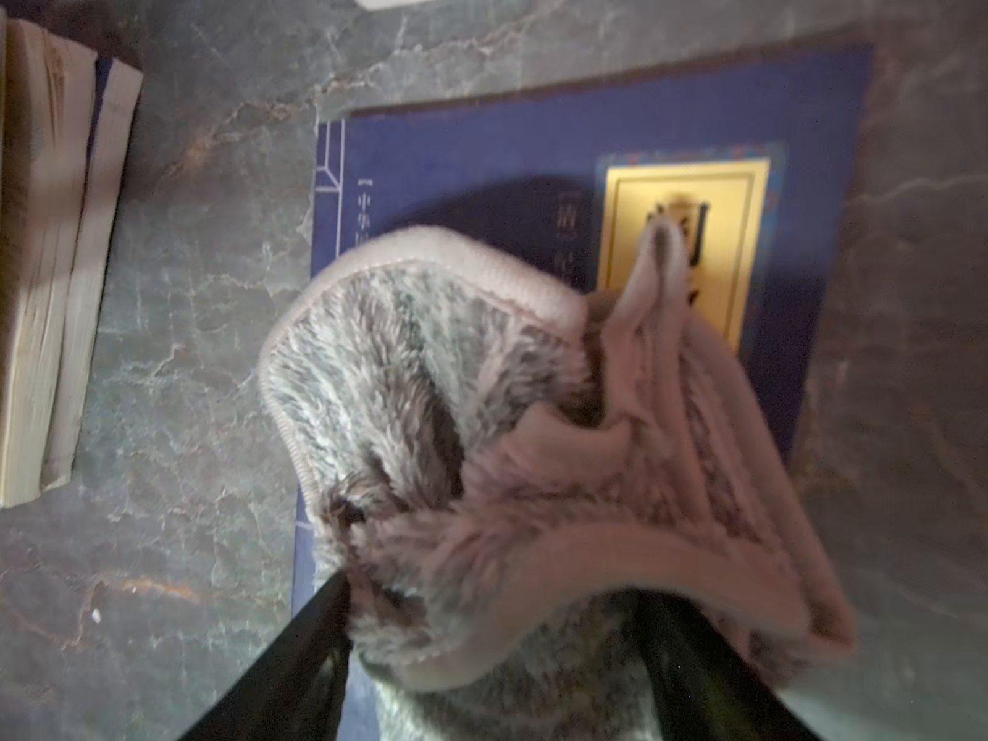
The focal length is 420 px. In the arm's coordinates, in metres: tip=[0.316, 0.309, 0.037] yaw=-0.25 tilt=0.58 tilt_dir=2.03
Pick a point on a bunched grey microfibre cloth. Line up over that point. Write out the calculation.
Bunched grey microfibre cloth: pixel (456, 416)
Where the gripper would land: (497, 602)
Offset right in the picture ≈ -0.007 m
Offset up in the picture ≈ 0.040 m
Picture right, in the arm's axes = (cos(yaw), sin(yaw)) = (cos(-0.25), sin(-0.25)) = (0.969, -0.247)
Picture up, in the arm's axes = (-sin(yaw), cos(yaw)) = (0.247, 0.969)
Move = offset right * picture right + offset up * picture up = -0.007 * (0.969, -0.247) + 0.040 * (0.247, 0.969) = (0.003, 0.040) m
Target = tip + move = (0.316, 0.309) + (0.003, 0.040) = (0.319, 0.349) m
Distance to move = sqrt(0.003^2 + 0.040^2) = 0.040 m
Lined up before the move (within 0.02 m)? 0.040 >= 0.02, so no
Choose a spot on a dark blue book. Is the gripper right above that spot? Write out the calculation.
Dark blue book: pixel (486, 161)
Where the gripper would land: (497, 602)
Offset right in the picture ≈ -0.011 m
Offset up in the picture ≈ 0.101 m
Picture right, in the arm's axes = (cos(yaw), sin(yaw)) = (cos(-0.25), sin(-0.25)) = (0.969, -0.247)
Picture up, in the arm's axes = (-sin(yaw), cos(yaw)) = (0.247, 0.969)
Move = offset right * picture right + offset up * picture up = -0.011 * (0.969, -0.247) + 0.101 * (0.247, 0.969) = (0.014, 0.101) m
Target = tip + move = (0.316, 0.309) + (0.014, 0.101) = (0.330, 0.410) m
Distance to move = sqrt(0.014^2 + 0.101^2) = 0.102 m
Lined up (within 0.02 m)? 0.102 >= 0.02, so no
